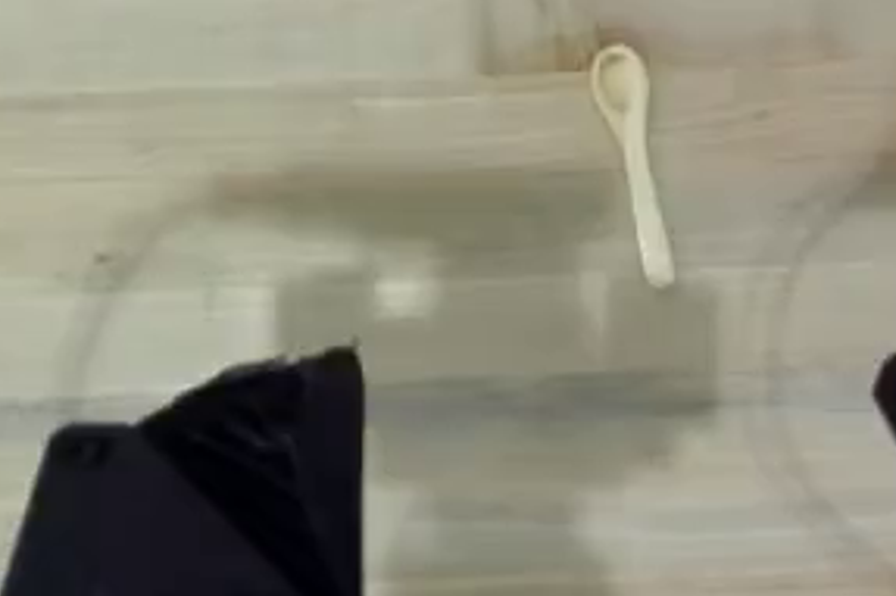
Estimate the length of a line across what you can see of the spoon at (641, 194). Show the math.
Actual size: about 11.1 cm
Opposite edges: (612, 45), (660, 287)
Size in the image = sqrt((660 - 612)^2 + (287 - 45)^2) = 247 px
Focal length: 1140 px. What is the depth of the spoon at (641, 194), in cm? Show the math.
Distance = focal length * actual size / size in the image = 1140 * 11.1 / 247 = 51.2 cm
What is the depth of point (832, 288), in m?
0.517
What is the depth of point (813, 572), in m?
0.522
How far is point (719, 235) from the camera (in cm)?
51.6
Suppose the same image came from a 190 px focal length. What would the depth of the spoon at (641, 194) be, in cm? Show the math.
Distance = focal length * actual size / size in the image = 190 * 11.1 / 247 = 8.5 cm
